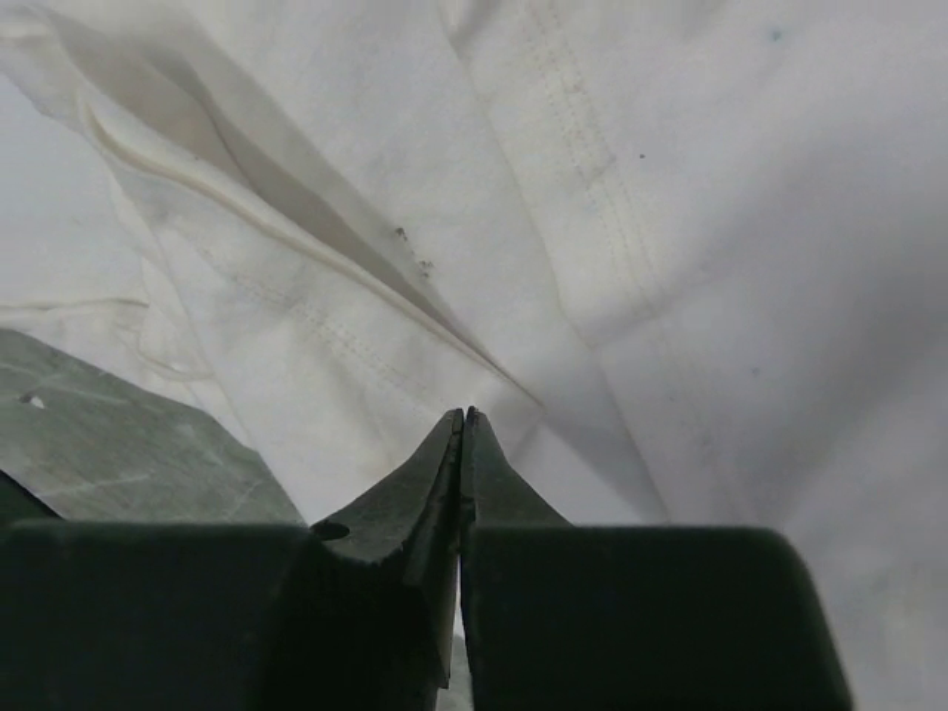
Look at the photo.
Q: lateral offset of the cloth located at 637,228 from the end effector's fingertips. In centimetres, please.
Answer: Should be 4.0 cm right.
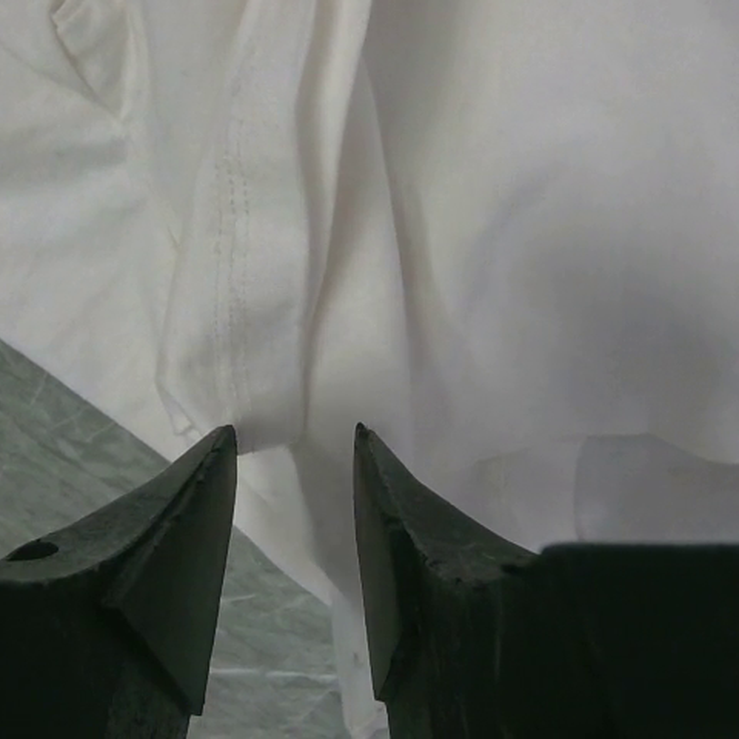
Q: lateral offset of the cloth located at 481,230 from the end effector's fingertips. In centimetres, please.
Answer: Should be 4.8 cm right.
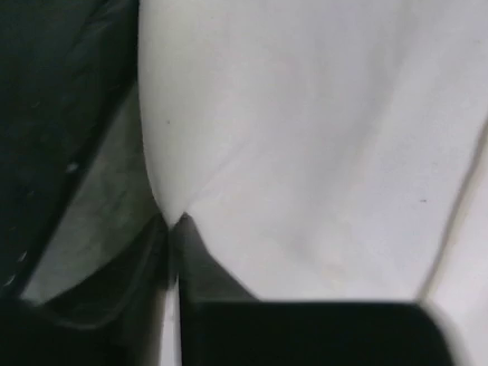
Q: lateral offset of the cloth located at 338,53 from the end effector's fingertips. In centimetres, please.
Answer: Should be 6.5 cm right.
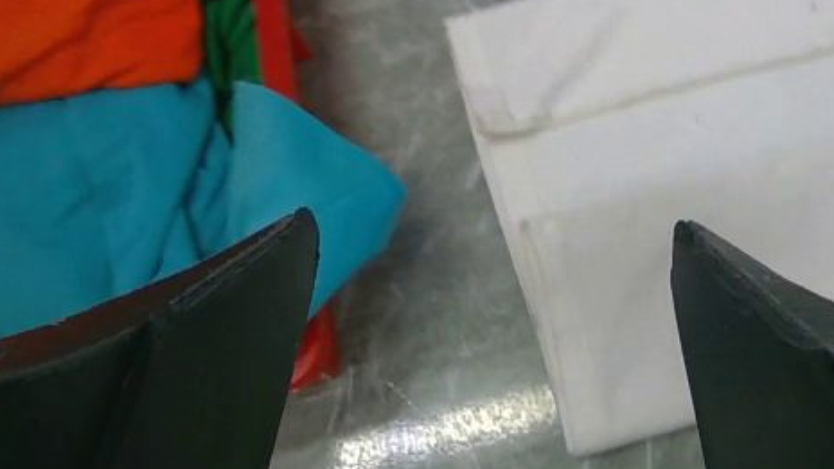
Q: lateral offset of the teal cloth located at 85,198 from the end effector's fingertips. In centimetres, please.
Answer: Should be 23.5 cm left.
